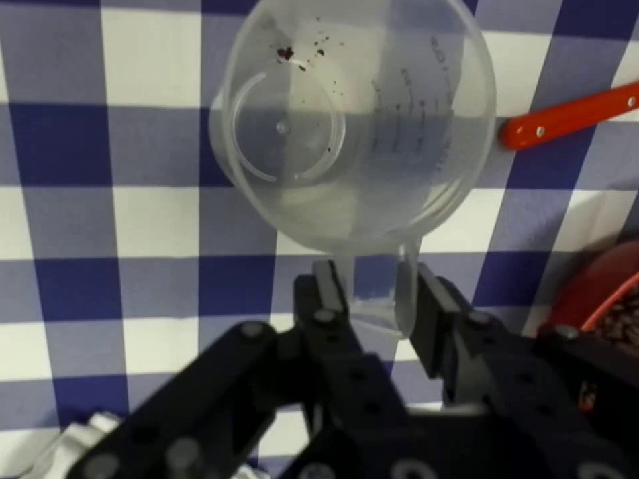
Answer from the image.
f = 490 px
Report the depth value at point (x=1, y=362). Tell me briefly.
Along the camera's viewing axis, point (x=1, y=362) is 10.4 inches out.
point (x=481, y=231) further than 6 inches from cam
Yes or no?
Yes.
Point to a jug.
(x=355, y=127)
